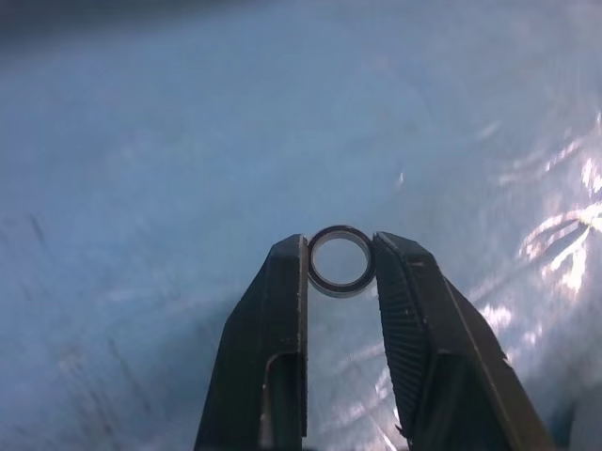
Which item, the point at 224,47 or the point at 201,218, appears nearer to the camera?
the point at 201,218

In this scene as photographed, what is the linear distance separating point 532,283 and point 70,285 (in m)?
0.19

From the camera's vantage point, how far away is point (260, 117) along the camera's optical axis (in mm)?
198

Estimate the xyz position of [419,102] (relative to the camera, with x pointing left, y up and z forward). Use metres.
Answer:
(-0.071, 0.076, 0.225)

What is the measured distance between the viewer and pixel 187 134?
0.602ft

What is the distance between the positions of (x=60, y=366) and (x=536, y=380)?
0.564ft

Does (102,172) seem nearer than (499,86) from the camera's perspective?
Yes

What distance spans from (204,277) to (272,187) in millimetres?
54

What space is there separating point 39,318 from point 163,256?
0.05 metres

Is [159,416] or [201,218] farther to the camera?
[201,218]

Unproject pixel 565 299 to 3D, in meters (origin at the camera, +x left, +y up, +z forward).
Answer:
(-0.118, -0.032, 0.165)

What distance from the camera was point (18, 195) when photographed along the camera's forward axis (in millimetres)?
151

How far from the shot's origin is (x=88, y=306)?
0.13 meters

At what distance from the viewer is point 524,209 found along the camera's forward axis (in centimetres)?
19.1

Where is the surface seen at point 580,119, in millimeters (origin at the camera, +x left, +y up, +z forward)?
(-183, 71, 240)

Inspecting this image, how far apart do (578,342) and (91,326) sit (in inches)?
7.52

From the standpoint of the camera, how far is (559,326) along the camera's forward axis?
0.16 metres

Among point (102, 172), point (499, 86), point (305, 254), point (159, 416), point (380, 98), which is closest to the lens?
point (305, 254)

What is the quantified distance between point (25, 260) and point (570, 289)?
0.23 metres

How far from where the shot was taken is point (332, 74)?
22.8cm

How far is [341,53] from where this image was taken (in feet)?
0.79

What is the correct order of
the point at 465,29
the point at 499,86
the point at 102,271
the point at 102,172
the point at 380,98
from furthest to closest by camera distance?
the point at 465,29 → the point at 499,86 → the point at 380,98 → the point at 102,172 → the point at 102,271

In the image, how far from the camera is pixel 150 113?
188mm
